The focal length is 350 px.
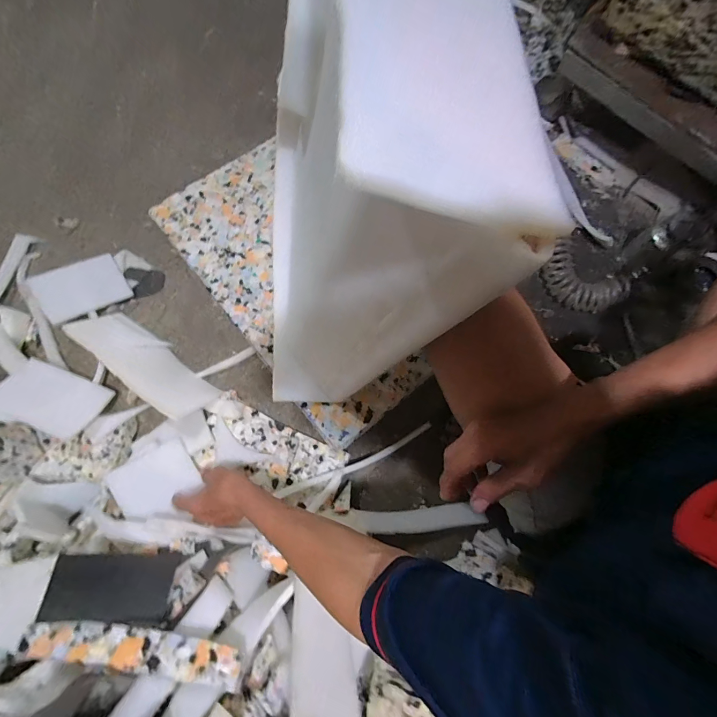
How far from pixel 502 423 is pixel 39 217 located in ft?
3.477

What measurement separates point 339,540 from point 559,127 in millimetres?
1064

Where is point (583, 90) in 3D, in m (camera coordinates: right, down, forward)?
(0.507, -0.604, 0.784)

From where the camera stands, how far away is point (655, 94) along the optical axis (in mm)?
716

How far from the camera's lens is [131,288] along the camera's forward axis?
2.393 feet

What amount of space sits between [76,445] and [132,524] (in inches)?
8.75

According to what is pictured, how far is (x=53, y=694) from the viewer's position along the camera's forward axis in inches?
15.73

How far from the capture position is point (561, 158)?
873 mm

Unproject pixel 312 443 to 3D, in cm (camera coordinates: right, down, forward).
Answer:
(-8.5, 15.6, 63.8)

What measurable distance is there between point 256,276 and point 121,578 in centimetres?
54.0

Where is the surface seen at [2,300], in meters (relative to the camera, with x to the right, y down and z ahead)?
(-0.722, -0.117, 0.705)

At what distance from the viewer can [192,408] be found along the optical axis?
63.0 cm

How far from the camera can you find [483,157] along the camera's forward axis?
0.843 metres

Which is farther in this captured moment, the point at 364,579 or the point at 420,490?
the point at 420,490

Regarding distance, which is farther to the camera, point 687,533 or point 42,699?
point 42,699

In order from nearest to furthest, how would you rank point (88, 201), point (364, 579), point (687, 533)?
point (687, 533), point (364, 579), point (88, 201)

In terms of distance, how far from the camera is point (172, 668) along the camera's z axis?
38.6 centimetres

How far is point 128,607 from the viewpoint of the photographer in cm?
43.6

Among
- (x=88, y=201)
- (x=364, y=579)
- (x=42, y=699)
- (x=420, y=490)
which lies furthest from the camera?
(x=88, y=201)

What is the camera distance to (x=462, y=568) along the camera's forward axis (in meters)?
0.535

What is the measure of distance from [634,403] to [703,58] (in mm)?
801

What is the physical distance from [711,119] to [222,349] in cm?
107.0

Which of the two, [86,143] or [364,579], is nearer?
[364,579]
